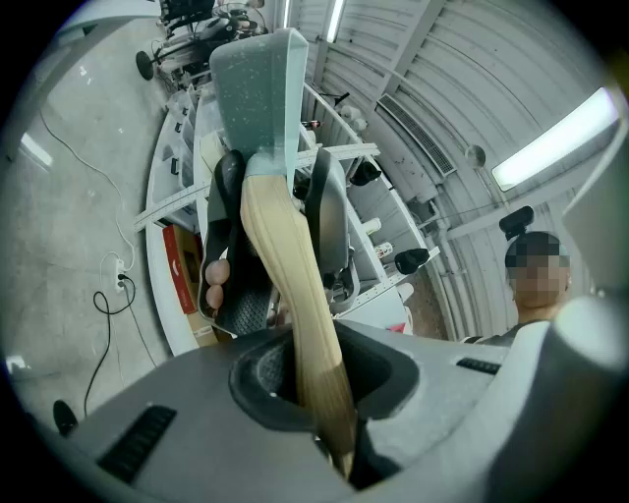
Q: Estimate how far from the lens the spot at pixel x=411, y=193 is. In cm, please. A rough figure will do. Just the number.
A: 147
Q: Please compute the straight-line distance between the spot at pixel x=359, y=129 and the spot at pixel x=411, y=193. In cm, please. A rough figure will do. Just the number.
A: 90
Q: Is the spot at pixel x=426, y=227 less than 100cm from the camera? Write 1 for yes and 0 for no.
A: 0
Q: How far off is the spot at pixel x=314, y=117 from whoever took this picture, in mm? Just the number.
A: 1421
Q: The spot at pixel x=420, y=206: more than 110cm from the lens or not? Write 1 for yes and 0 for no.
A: 1
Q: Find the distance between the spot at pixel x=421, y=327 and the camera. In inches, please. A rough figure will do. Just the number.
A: 58
